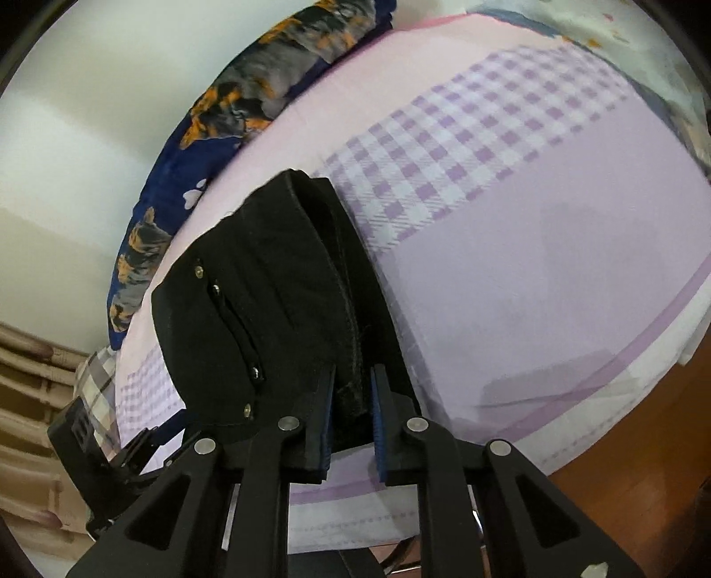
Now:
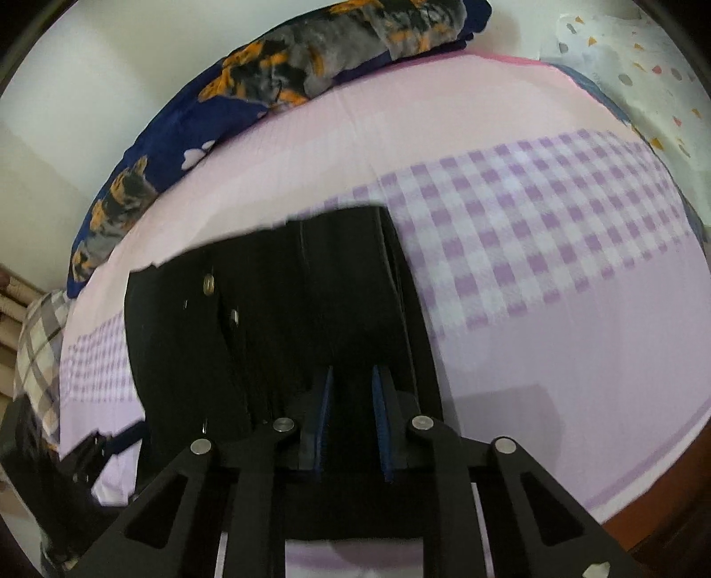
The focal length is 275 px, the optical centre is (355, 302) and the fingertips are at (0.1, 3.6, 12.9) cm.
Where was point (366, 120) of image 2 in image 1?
[314, 119]
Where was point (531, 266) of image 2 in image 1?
[450, 176]
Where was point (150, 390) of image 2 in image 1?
[184, 381]
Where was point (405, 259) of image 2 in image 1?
[341, 208]
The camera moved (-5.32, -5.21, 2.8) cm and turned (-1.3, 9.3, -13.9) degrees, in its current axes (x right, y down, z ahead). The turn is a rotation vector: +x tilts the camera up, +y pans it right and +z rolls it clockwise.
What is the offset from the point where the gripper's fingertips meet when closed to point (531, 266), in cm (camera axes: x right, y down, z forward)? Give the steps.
Same point in image 1: (450, 176)
Lens distortion: too large to triangulate
Estimated depth ~ 14.3 cm
Right of the camera ~ 10.9 cm
Down from the camera ~ -2.2 cm
Offset = (right, down, depth) - fingertips = (10.9, -2.2, 14.3) - (0.1, 3.6, 12.9) = (10.8, -5.8, 1.4) cm
Between the fingers? no
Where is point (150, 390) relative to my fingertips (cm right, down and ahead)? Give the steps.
Same point in image 1: (184, 381)
Lens distortion: too large to triangulate
Estimated depth ~ 17.2 cm
Right of the camera ~ -17.1 cm
Down from the camera ~ 7.4 cm
Offset = (right, down, depth) - fingertips = (-17.1, 7.4, 17.2) - (0.1, 3.6, 12.9) = (-17.2, 3.8, 4.3) cm
Between the fingers? no
